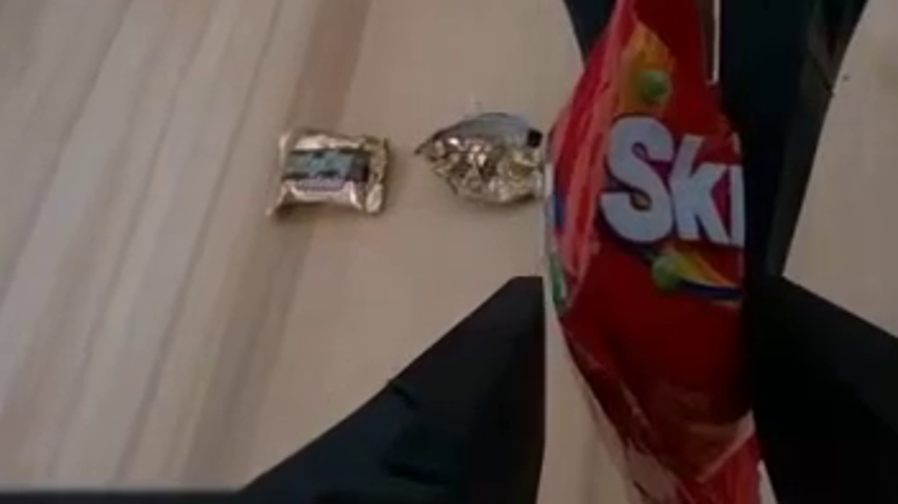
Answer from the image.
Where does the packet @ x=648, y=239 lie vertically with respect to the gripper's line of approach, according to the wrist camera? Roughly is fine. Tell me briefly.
A correction of 18 mm up.
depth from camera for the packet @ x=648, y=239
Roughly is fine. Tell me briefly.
Maybe 89 mm.
